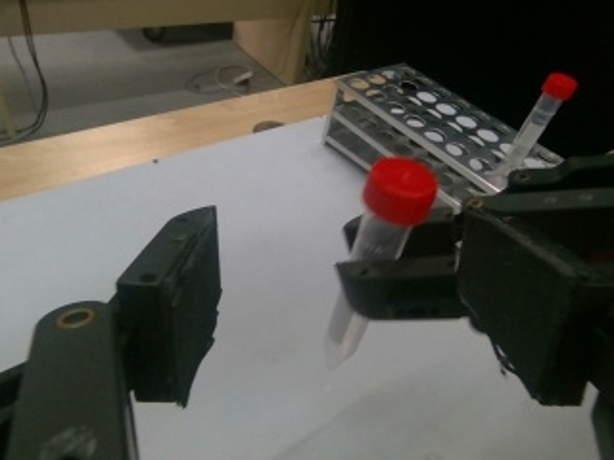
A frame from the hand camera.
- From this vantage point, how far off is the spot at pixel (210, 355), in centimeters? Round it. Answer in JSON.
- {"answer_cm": 26}
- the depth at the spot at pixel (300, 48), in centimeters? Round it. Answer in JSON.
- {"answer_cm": 185}
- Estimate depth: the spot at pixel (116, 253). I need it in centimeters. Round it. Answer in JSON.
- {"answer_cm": 30}
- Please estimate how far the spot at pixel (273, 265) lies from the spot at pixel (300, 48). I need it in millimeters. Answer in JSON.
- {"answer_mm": 1744}
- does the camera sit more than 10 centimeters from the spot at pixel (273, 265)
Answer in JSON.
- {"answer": true}
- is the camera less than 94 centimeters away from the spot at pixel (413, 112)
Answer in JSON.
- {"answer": true}
